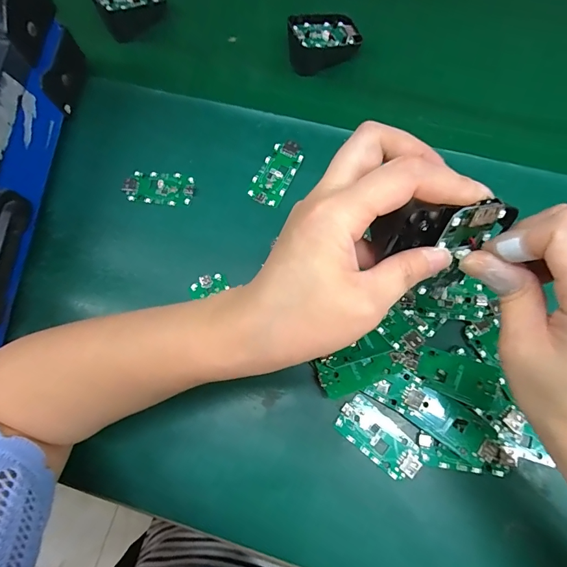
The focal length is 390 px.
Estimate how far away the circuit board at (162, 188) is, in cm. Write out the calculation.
Edges: (121, 187), (195, 190)
Physical span ~ 6.8 cm
Span in the image = sqrt((195 - 121)**2 + (190 - 187)**2) = 74 px
Depth = focal length * physical span / span in the image = 390 * 6.8 / 74 = 35.8 cm
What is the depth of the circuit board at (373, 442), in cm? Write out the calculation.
Edges: (343, 405), (419, 471)
Physical span ~ 7.3 cm
Span in the image = sqrt((419 - 343)**2 + (471 - 405)**2) = 101 px
Depth = focal length * physical span / span in the image = 390 * 7.3 / 101 = 28.2 cm
